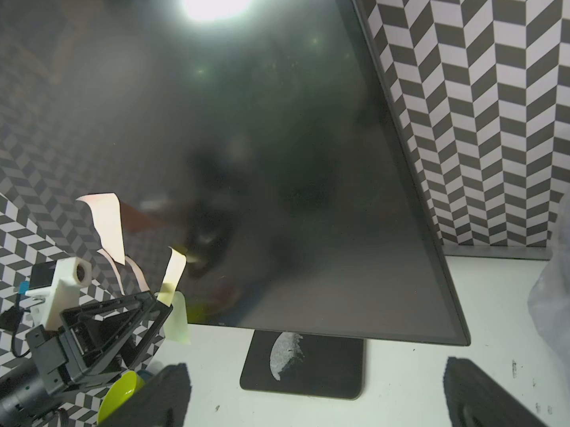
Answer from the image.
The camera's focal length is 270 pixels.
1. How far does the spot at pixel <282, 393> lie from the point of view of this shot, in centimeters? Answer in JSON.
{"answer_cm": 44.7}
2. For the spot at pixel <58, 96> and the spot at pixel <50, 326>, which is farther from the camera? Answer in JSON.
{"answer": "spot at pixel <50, 326>"}
3. Guess how far the spot at pixel <468, 44> is from the lens. I need it in centimeters. Answer in JSON.
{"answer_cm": 27.0}
4. distance from camera to the spot at pixel <517, 62>, in centimeters? Answer in JSON.
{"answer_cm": 26.3}
